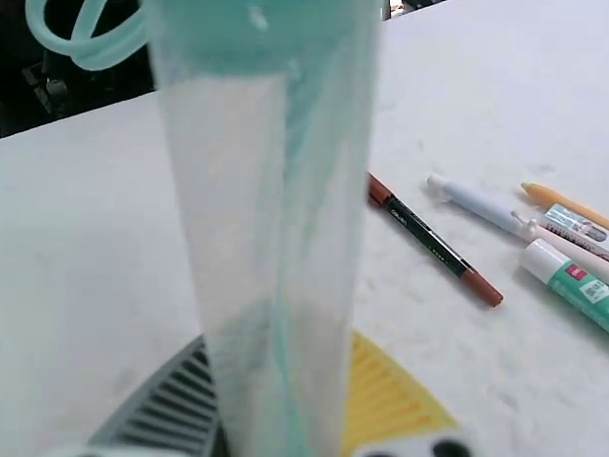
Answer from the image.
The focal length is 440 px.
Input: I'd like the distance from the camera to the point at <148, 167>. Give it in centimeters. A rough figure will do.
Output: About 36 cm from the camera.
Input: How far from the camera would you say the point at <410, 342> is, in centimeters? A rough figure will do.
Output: Around 25 cm.
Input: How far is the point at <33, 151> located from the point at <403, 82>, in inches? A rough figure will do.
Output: ~13 in
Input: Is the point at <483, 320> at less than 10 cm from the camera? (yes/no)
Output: No.
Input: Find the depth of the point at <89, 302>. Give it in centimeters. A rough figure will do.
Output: Maybe 29 cm.
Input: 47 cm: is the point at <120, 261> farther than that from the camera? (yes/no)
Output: No.
